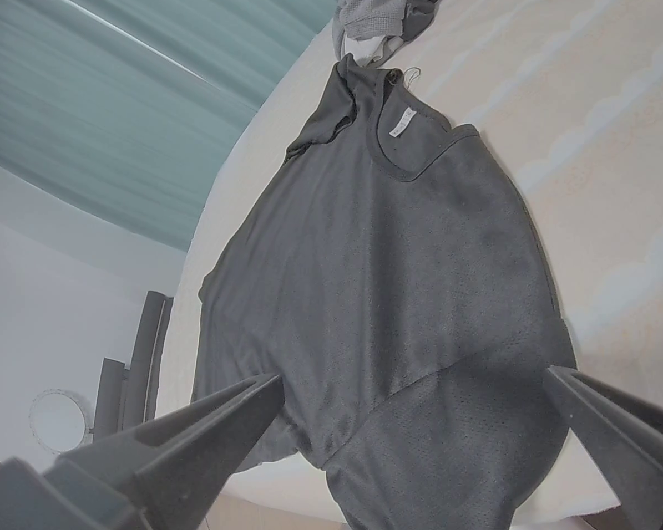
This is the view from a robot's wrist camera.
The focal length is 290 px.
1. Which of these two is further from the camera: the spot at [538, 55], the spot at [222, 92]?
spot at [222, 92]
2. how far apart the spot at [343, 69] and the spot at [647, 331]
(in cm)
42.7
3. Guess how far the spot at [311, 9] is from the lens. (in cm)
117.2
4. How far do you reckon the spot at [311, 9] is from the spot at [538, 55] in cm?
158.3
